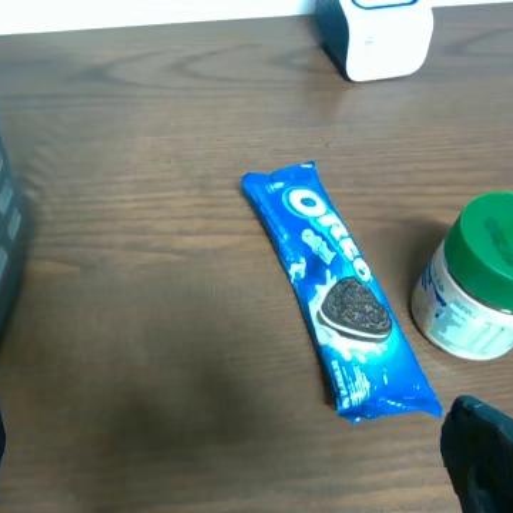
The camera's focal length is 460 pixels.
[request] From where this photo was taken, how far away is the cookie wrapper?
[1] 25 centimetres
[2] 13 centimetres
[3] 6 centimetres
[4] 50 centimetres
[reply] 1
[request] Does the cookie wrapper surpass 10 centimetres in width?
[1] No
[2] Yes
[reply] 1
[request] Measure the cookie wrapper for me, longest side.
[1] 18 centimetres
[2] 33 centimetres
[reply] 1
